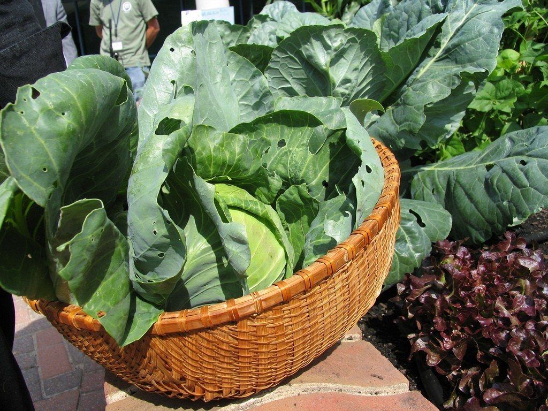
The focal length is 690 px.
(1) The collard green leaf @ (145, 207) from the woven basket rim @ (266, 294), distance?
A. 9.0cm B. 4.7cm C. 17.3cm D. 33.3cm
Solution: C. 17.3cm
